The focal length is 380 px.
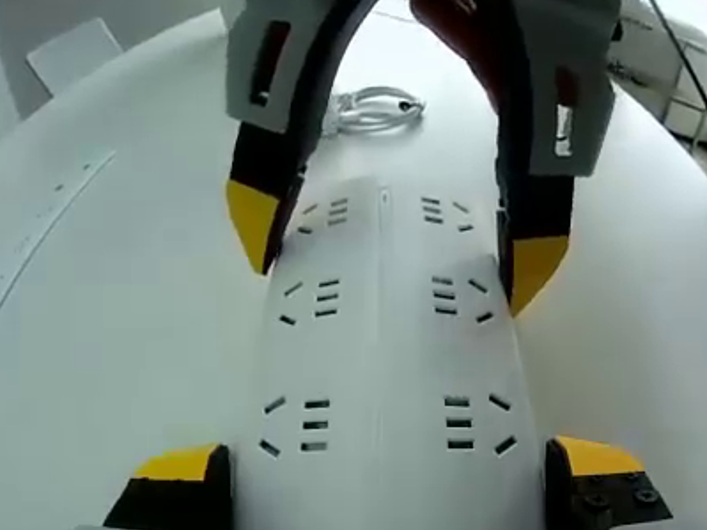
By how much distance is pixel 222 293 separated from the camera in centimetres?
17.1

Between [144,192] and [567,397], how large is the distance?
0.941 feet

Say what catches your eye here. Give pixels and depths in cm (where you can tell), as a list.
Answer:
- white desk [61,364]: 14.6 cm
- white power strip [380,417]: 9.4 cm
- coiled white cable [376,110]

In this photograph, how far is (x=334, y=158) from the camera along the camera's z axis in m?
0.246

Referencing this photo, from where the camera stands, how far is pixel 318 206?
0.165 metres

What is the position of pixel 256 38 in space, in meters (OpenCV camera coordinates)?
(-0.028, -0.063, 0.088)

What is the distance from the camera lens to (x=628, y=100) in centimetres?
34.1

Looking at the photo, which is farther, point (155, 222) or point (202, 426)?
point (155, 222)

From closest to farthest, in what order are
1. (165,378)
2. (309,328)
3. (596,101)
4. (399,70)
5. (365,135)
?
(596,101)
(309,328)
(165,378)
(365,135)
(399,70)

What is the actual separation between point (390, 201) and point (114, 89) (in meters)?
0.628

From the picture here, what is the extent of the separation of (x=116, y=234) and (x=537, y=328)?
0.251m

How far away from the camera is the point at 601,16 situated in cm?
6.6

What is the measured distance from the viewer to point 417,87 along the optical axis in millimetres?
334

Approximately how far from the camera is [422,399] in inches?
3.83

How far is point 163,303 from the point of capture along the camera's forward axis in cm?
17.0

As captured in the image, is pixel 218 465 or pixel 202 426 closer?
pixel 218 465

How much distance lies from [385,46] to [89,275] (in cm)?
45.6

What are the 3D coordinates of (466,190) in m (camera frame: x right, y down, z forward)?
(0.067, -0.044, 0.213)
